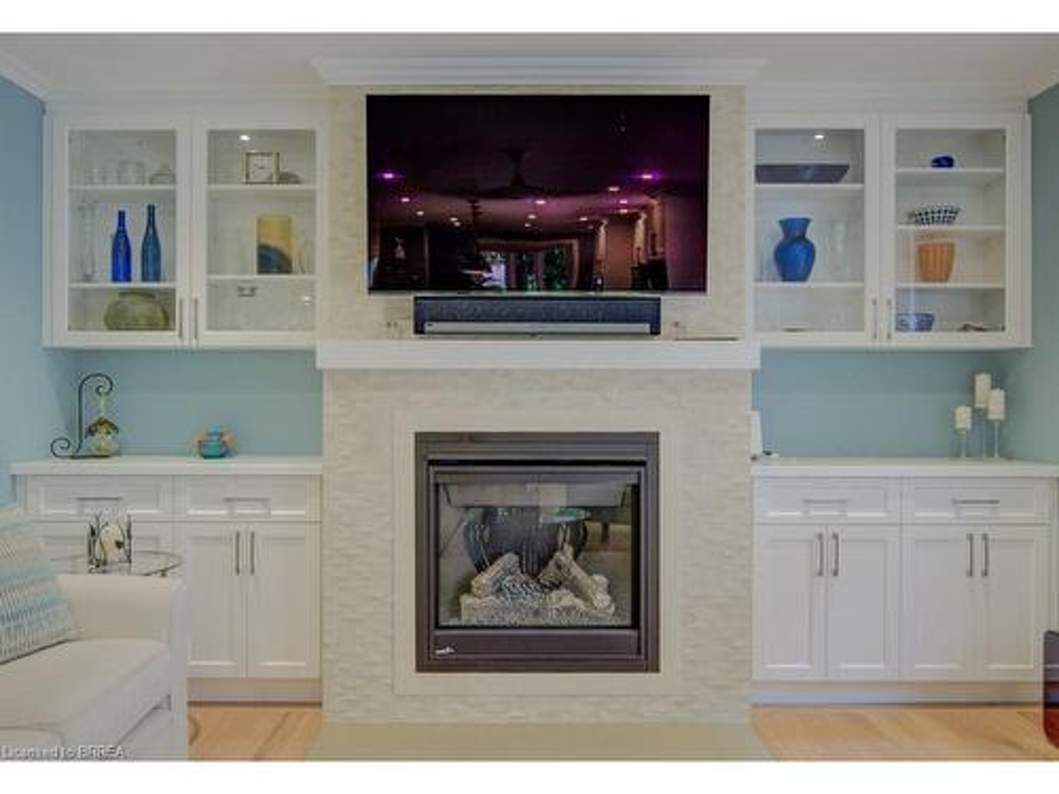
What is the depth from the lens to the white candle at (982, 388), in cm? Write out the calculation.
Opposite edges: (983, 372), (981, 409)
Actual size across the view ≈ 15.9 cm
Apparent size = √((983 - 981)² + (409 - 372)²) = 37 px
Focal length ≈ 880 px
Distance from the camera = focal length × actual size / apparent size = 880 × 15.9 / 37 = 378.2 cm
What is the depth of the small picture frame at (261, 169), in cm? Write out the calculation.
Opposite edges: (244, 167), (279, 167)
Actual size across the view ≈ 14.6 cm
Apparent size = 279 - 244 = 35 px
Distance from the camera = focal length × actual size / apparent size = 880 × 14.6 / 35 = 367.1 cm
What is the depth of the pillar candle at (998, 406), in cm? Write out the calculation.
Opposite edges: (998, 387), (996, 421)
Actual size across the view ≈ 14.0 cm
Apparent size = √((998 - 996)² + (421 - 387)²) = 34 px
Distance from the camera = focal length × actual size / apparent size = 880 × 14.0 / 34 = 362.4 cm
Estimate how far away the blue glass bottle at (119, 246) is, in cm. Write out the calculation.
Opposite edges: (120, 208), (120, 283)
Actual size across the view ≈ 31.0 cm
Apparent size = 283 - 208 = 75 px
Distance from the camera = focal length × actual size / apparent size = 880 × 31.0 / 75 = 363.7 cm
